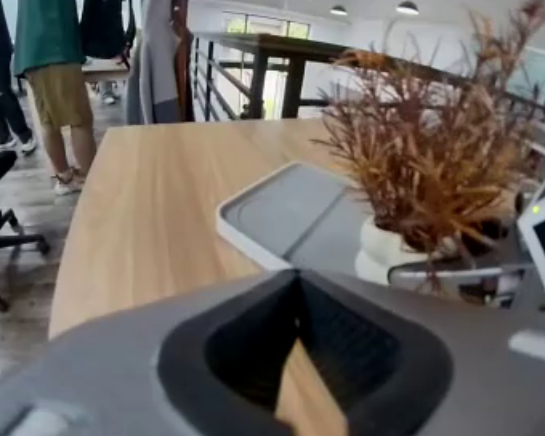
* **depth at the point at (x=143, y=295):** 10.0 inches.
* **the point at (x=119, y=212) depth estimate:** 13.2 inches.
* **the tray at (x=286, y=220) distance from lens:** 13.7 inches.
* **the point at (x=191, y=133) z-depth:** 22.3 inches.
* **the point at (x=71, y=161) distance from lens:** 66.6 inches.
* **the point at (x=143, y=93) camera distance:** 29.3 inches.
